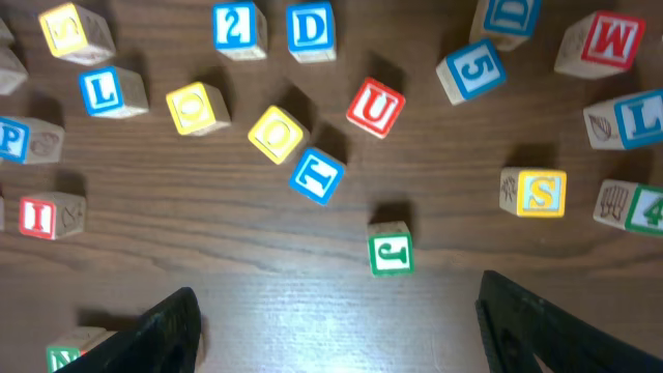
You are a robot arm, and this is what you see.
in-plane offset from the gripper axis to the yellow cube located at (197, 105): Left by 0.09m; up by 0.02m
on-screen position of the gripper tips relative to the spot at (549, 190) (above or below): Below
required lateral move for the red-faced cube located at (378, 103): Right
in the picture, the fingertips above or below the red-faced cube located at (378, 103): Below
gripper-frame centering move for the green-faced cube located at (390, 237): Right by 0.04m; down by 0.06m
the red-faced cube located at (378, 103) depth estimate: 0.22m
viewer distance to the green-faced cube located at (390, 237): 0.23m
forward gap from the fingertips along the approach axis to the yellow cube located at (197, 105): 0.17m
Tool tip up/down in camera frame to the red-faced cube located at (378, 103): Up
